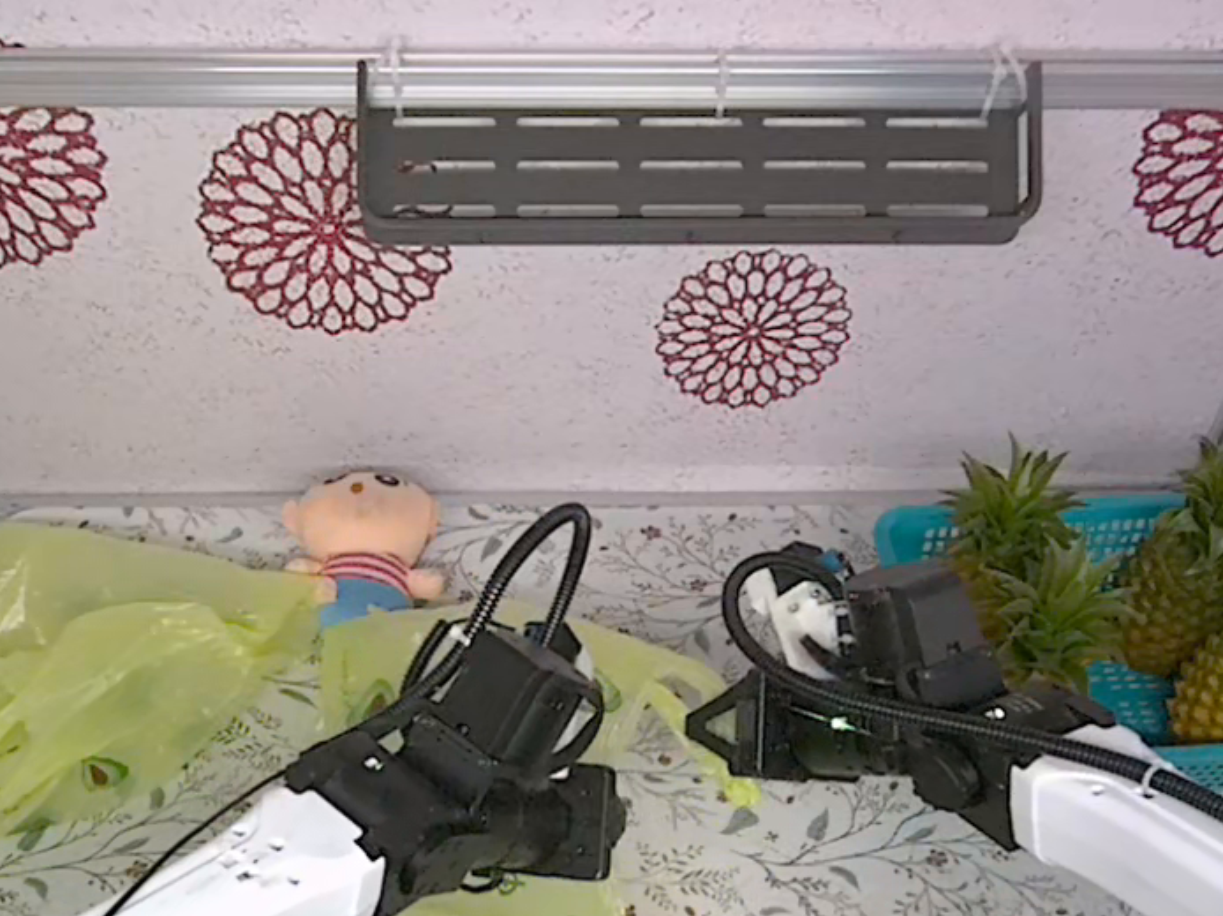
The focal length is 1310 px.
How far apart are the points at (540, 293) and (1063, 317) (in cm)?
45.7
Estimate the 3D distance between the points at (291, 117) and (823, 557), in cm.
52.7
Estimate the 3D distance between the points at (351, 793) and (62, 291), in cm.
69.4
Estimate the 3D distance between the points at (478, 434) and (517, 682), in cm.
63.4
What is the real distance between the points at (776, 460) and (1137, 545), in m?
0.34
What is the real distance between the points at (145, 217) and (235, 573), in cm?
29.4
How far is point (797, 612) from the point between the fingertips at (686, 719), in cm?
11.1
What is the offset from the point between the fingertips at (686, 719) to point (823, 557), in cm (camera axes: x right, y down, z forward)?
7.8, -10.5, -6.3
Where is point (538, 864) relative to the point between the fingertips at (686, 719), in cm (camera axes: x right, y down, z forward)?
-10.0, 7.2, -14.0
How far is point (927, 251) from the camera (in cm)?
108.3
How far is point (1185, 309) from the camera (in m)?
1.13
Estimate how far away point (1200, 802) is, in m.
0.57
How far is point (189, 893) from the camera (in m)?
0.52
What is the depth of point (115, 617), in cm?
101.4
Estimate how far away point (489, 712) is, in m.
0.64
